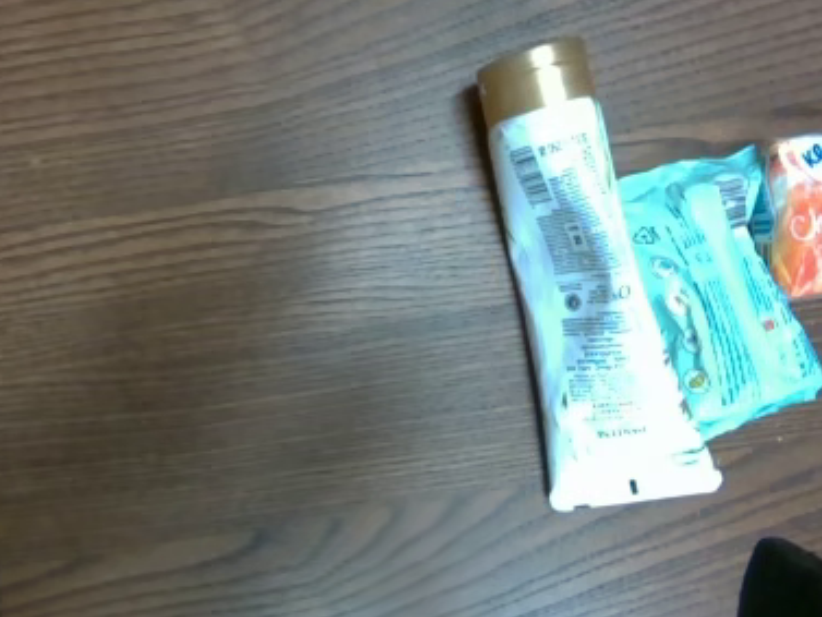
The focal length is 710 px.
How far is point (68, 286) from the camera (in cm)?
33.9
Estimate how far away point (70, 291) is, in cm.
33.9
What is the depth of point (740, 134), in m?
0.34
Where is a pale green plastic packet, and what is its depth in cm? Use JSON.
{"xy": [746, 360], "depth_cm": 31.7}
